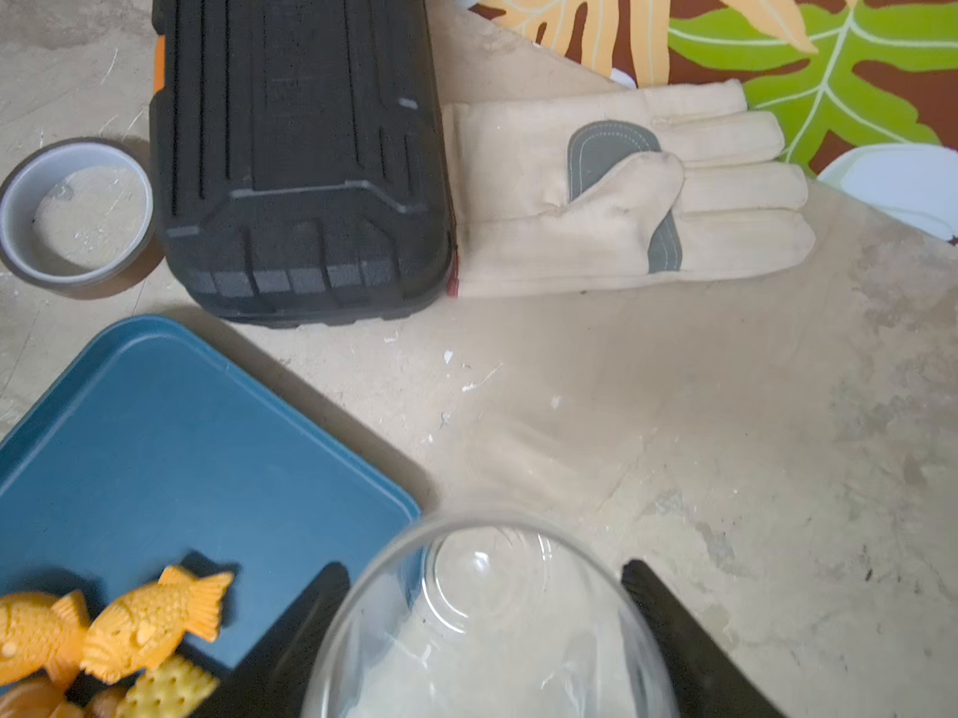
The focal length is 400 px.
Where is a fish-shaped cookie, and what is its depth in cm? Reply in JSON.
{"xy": [138, 632], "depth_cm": 19.3}
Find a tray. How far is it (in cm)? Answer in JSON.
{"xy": [161, 465], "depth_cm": 22.2}
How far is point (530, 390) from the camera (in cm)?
24.9
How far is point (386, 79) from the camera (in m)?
0.206
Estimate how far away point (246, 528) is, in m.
0.219
